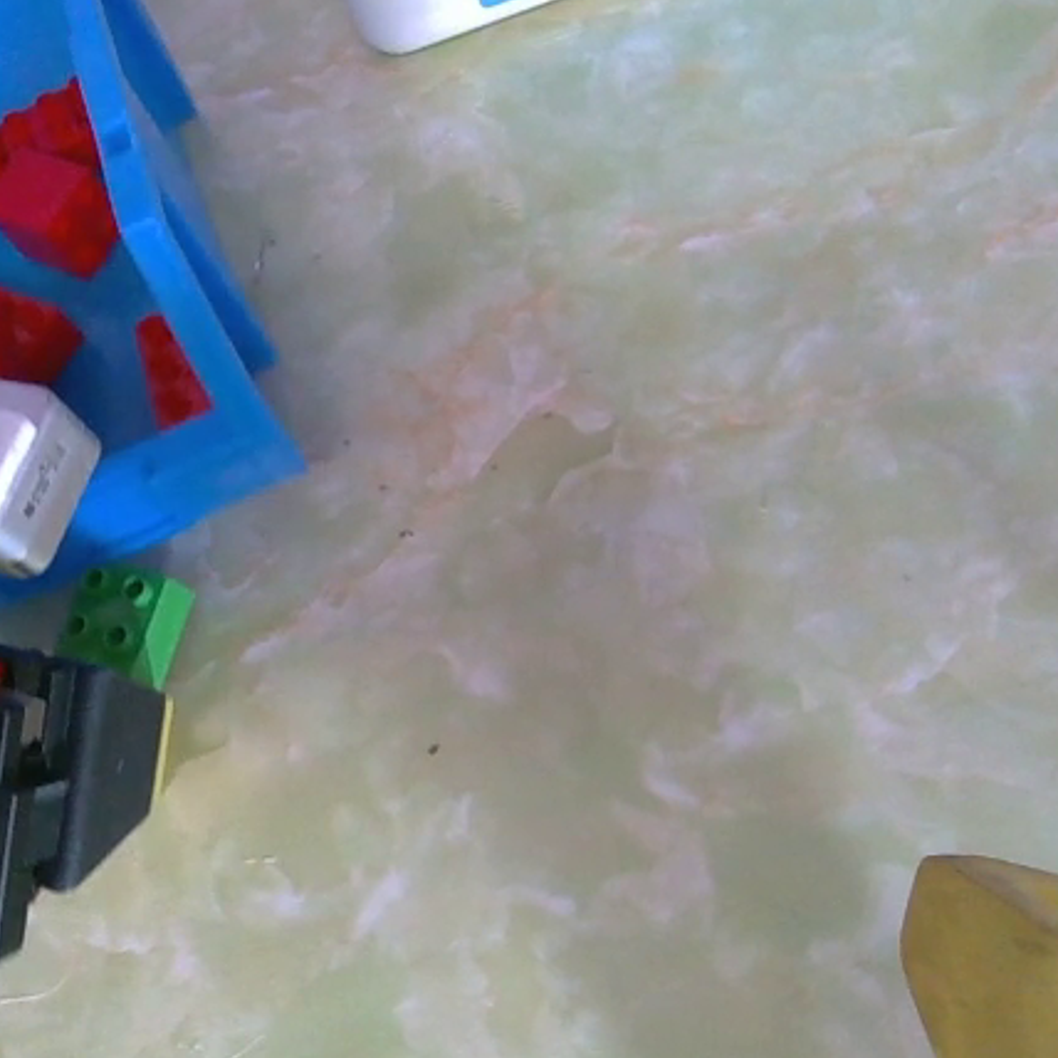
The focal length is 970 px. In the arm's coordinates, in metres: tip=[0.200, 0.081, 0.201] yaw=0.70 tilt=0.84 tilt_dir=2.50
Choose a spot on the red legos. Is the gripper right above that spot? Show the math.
Red legos: pixel (38, 164)
Going straight down, the gripper lands at: (604, 915)
Error right in the image ~ -0.188 m
Error up in the image ~ 0.276 m
Image right, in the arm's axes = (cos(yaw), sin(yaw)) = (cos(0.70), sin(0.70)) = (0.765, 0.644)
Image up, in the arm's axes = (-sin(yaw), cos(yaw)) = (-0.644, 0.765)
Move = error right * image right + error up * image up = -0.188 * (0.765, 0.644) + 0.276 * (-0.644, 0.765) = (-0.322, 0.090) m
New position = tip + move = (0.200, 0.081) + (-0.322, 0.090) = (-0.122, 0.171) m
Distance to move = sqrt((-0.322)**2 + 0.090**2) = 0.334 m
Lined up (within 0.02 m)? 0.334 >= 0.02, so no
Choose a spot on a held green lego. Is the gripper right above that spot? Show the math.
Held green lego: pixel (127, 619)
Going straight down, the gripper lands at: (604, 915)
Error right in the image ~ -0.140 m
Error up in the image ~ 0.092 m
Image right, in the arm's axes = (cos(yaw), sin(yaw)) = (cos(0.70), sin(0.70)) = (0.765, 0.644)
Image up, in the arm's axes = (-sin(yaw), cos(yaw)) = (-0.644, 0.765)
Move = error right * image right + error up * image up = -0.140 * (0.765, 0.644) + 0.092 * (-0.644, 0.765) = (-0.166, -0.020) m
New position = tip + move = (0.200, 0.081) + (-0.166, -0.020) = (0.034, 0.061) m
Distance to move = sqrt((-0.166)**2 + (-0.020)**2) = 0.167 m
Lined up (within 0.02 m)? 0.167 >= 0.02, so no
